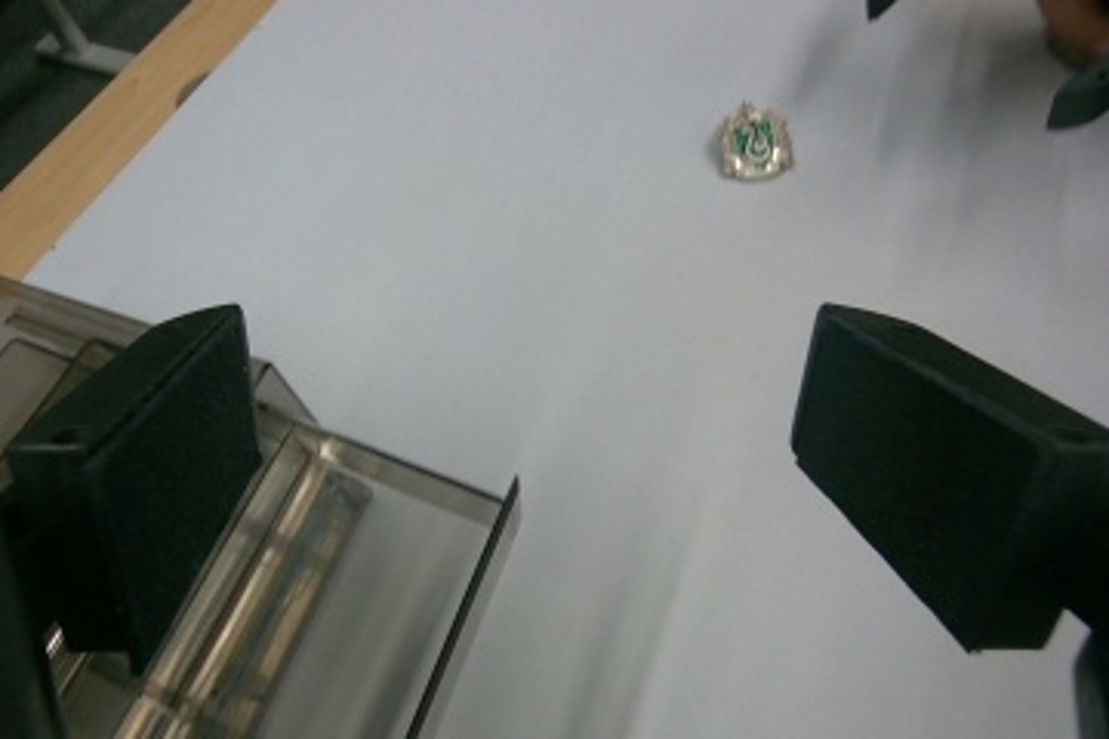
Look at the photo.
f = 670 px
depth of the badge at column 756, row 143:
318 millimetres.
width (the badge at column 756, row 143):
33 millimetres.
